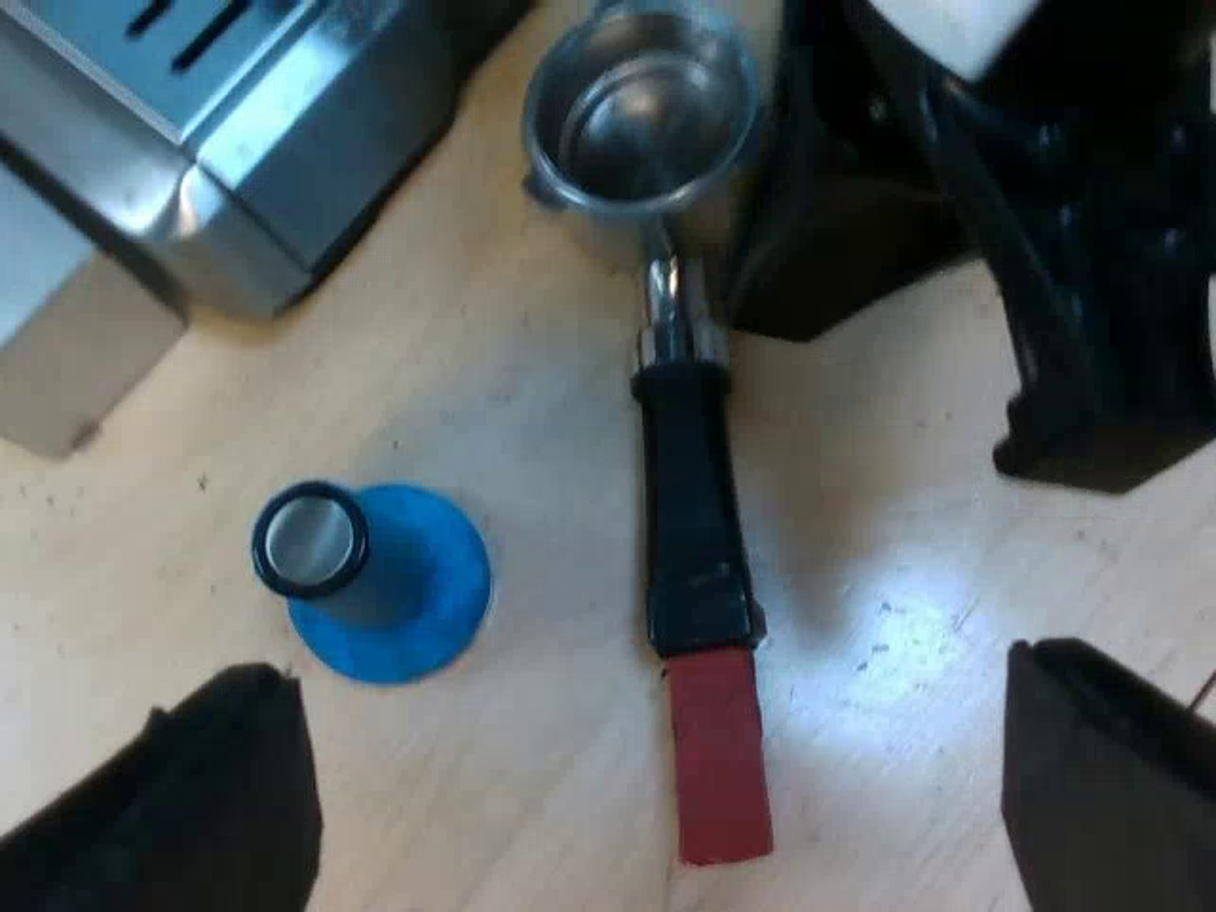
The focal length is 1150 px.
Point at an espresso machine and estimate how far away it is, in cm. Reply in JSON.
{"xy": [285, 133], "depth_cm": 27.2}
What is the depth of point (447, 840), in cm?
28.2
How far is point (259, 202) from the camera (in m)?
0.28
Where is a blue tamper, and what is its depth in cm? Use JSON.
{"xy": [371, 580], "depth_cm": 23.8}
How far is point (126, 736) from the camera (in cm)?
29.2
